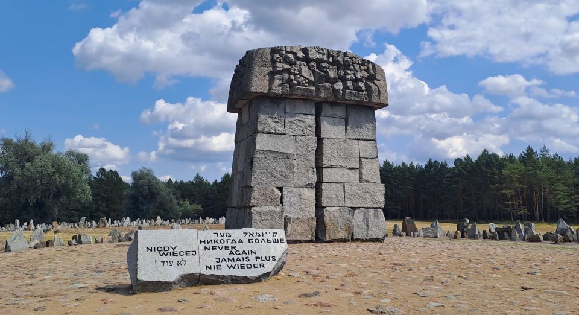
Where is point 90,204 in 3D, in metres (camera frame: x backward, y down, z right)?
(-60.97, 6.18, -26.37)

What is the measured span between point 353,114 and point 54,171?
30.6 metres

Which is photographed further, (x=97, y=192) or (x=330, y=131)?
(x=97, y=192)

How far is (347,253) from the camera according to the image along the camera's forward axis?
364 inches

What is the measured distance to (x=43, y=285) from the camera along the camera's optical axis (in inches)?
257

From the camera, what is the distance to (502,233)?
52.1ft

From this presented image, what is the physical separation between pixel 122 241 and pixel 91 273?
23.5 feet

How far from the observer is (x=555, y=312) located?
4.88 metres

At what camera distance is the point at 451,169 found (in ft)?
186

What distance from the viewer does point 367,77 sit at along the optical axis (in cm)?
1256

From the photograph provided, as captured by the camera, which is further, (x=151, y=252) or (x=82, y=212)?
(x=82, y=212)

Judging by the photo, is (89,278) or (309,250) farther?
(309,250)

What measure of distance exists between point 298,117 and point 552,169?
150ft

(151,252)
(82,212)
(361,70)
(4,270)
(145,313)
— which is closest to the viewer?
(145,313)

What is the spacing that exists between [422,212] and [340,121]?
52569 mm

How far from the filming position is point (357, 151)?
40.3ft

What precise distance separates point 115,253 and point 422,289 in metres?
7.15

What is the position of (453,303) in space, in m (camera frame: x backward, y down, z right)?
(-5.22, 1.66, 1.86)

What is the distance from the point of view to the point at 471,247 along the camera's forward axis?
37.3ft

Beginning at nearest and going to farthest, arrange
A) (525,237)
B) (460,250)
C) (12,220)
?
(460,250) → (525,237) → (12,220)

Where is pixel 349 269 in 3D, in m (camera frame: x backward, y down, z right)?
(-7.45, 1.81, 0.97)

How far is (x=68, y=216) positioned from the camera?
55.2 meters

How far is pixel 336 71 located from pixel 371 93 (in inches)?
44.6
